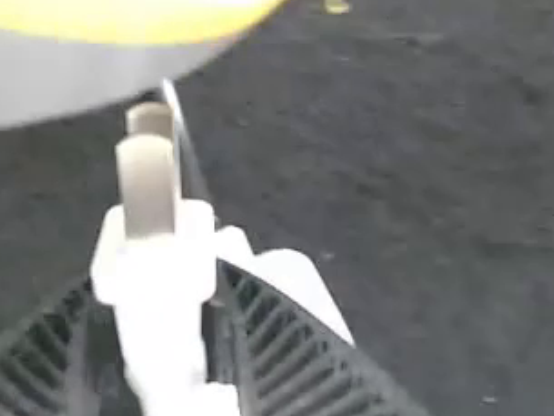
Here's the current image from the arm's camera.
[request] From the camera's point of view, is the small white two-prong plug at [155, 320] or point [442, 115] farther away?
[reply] Point [442, 115] is further away.
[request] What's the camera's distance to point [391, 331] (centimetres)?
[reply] Its depth is about 17.0 centimetres.
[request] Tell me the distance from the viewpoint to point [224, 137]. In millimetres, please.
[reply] It's roughly 167 millimetres from the lens.
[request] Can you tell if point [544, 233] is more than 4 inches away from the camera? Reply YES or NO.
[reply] YES
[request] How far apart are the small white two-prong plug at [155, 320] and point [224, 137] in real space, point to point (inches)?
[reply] About 2.6 inches, straight-line.
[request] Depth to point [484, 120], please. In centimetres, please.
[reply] Depth: 17.9 centimetres.
